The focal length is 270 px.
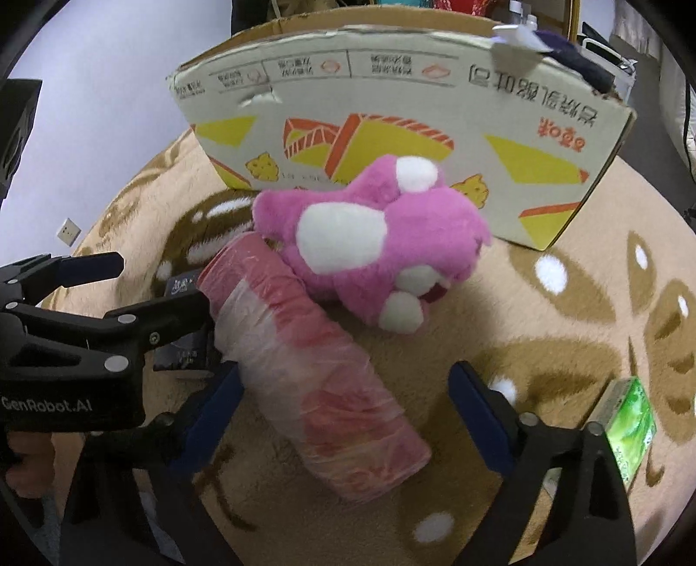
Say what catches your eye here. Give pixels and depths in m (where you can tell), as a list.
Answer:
- open cardboard box (391, 109): 0.096 m
- green tissue pack (630, 422)
- pink plastic-wrapped roll (313, 357): 0.099 m

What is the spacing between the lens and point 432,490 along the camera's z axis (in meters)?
0.098

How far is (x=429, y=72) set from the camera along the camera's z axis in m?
0.073

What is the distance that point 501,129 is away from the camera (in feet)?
0.274

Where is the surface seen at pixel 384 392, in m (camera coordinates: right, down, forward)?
(0.016, 0.044, 0.108)

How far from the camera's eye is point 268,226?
0.129 m

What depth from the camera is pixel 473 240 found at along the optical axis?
9.7 cm

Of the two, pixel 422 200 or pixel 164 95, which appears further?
pixel 164 95

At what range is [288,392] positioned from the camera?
95 mm

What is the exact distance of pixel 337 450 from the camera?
8.9cm

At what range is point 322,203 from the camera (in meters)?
0.120

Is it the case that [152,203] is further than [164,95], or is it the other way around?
[164,95]

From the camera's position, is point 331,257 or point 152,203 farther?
point 152,203

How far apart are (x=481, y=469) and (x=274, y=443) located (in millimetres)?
105

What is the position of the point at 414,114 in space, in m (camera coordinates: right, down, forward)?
(0.029, -0.074, 0.095)

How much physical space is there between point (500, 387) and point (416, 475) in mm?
60

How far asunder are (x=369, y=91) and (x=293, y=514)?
200 mm
